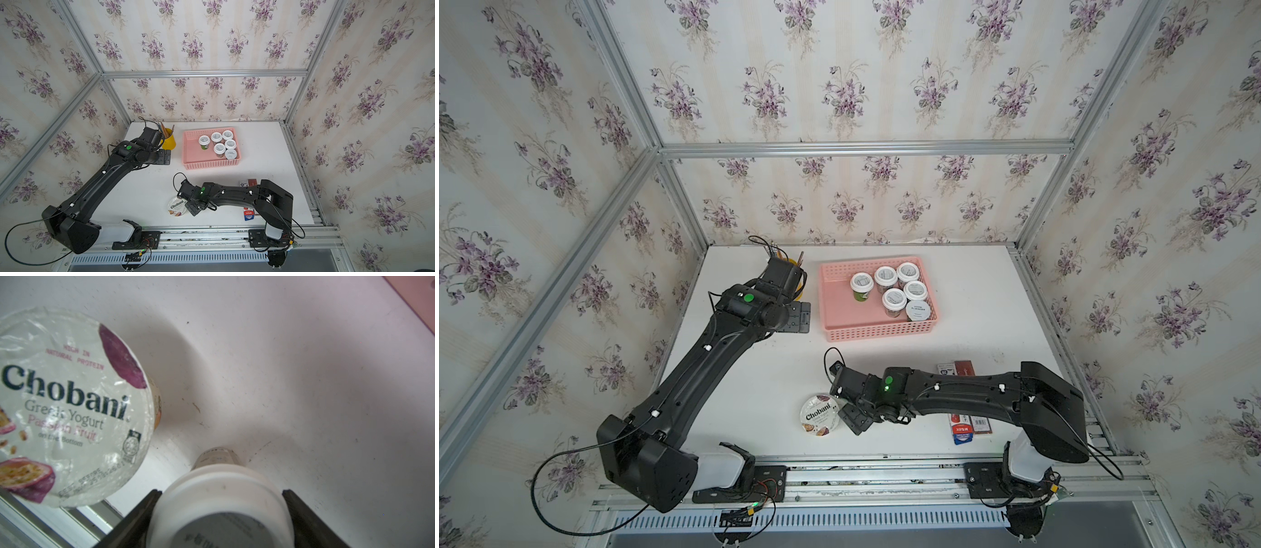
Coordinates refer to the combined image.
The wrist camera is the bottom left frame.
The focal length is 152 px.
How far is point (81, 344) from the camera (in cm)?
7.5
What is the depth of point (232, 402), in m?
0.13
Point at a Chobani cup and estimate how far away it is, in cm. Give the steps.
Location: (70, 408)
Opposite edges: (79, 313), (79, 506)
Size in the image = 506 - 313 = 193 px
True size: about 9.2 cm
Distance from the camera = focal length * true size / size in the image = 152 * 9.2 / 193 = 7.2 cm
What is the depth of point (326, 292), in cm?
12.7
